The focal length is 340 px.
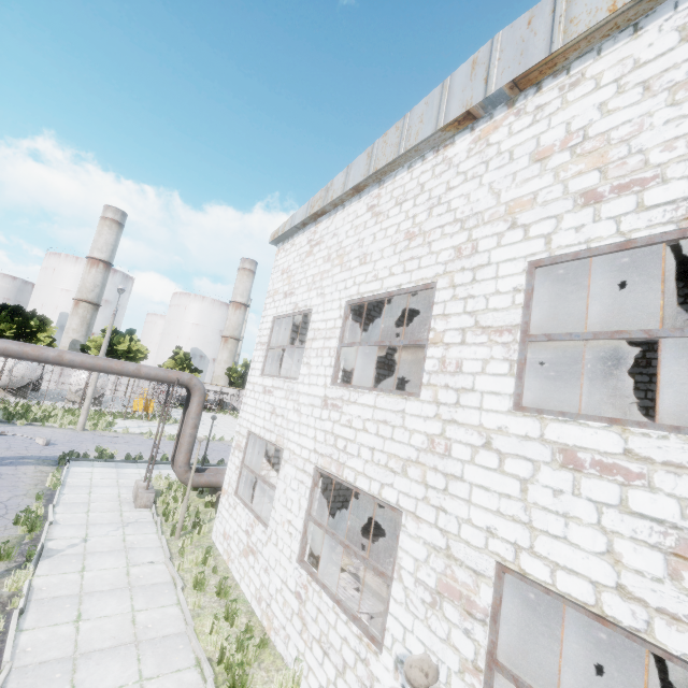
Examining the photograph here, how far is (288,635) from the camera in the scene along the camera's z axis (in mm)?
7230

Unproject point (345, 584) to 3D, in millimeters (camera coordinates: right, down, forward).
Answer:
(39, 5849, 8375)

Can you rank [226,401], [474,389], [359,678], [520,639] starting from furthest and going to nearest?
[226,401] → [520,639] → [359,678] → [474,389]

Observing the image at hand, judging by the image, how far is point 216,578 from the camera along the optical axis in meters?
9.60

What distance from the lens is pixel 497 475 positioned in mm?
4523

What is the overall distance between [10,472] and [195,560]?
419 inches

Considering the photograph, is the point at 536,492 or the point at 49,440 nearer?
the point at 536,492

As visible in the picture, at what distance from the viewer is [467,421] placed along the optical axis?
5066 mm

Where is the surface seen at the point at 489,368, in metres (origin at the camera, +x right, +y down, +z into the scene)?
(2.11, 0.35, 4.98)

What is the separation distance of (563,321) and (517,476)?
11147 mm

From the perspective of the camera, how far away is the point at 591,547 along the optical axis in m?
3.56

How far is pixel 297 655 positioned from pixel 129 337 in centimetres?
5591

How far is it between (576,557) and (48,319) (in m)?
59.8

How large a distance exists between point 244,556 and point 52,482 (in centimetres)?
971

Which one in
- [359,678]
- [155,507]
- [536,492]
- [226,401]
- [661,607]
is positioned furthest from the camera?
[226,401]

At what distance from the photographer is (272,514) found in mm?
8961

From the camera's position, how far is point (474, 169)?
6.14 metres

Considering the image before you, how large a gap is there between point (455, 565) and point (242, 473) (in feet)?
27.7

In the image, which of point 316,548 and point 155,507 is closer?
point 316,548

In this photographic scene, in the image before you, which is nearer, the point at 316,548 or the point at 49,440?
the point at 316,548

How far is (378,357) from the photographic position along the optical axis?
1614 centimetres

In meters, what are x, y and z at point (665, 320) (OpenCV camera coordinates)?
(10.08, -0.72, 10.77)

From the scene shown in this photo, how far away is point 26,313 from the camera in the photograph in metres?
43.3
